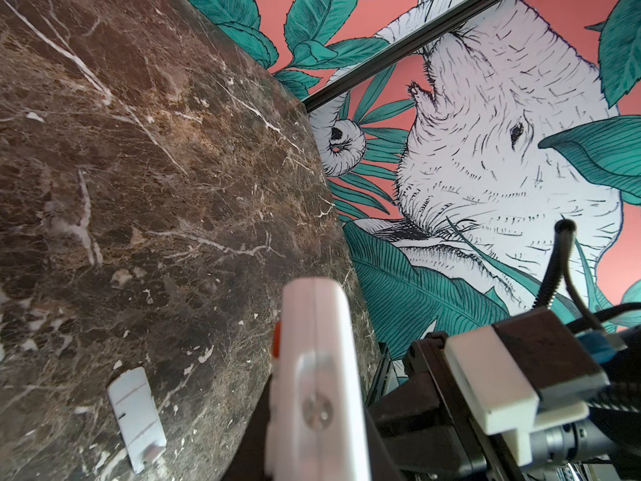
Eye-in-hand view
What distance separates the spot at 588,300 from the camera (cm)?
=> Roughly 65.1cm from the viewpoint.
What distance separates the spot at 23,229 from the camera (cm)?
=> Roughly 16.1cm from the viewpoint.
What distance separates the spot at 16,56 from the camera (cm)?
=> Roughly 17.9cm from the viewpoint.
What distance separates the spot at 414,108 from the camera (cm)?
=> Roughly 75.5cm from the viewpoint.
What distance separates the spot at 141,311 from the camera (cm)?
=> Roughly 21.4cm from the viewpoint.
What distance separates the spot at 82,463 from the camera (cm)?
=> Roughly 16.0cm from the viewpoint.
